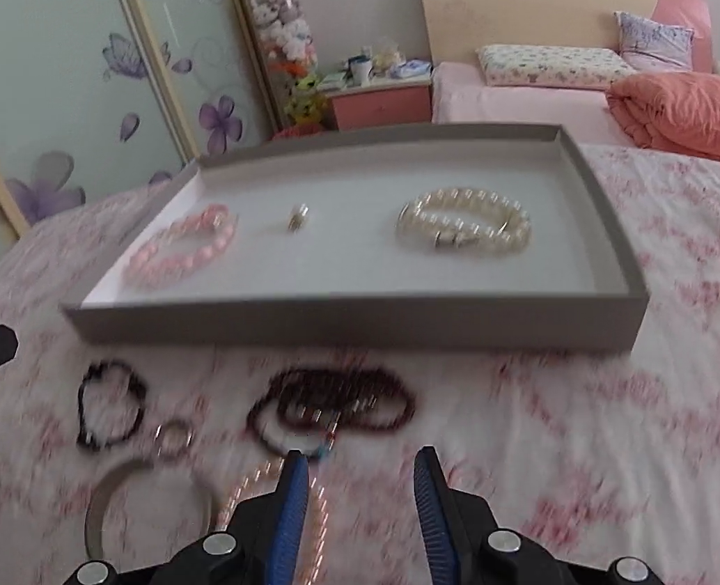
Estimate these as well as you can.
The distance from the camera to pixel column 83, row 154 comes out to 40 in.
The estimated depth of the gray tray at column 363, row 326 from the camera is 7 in.
The depth of the flowered bedspread at column 675, row 458 is 5 in.
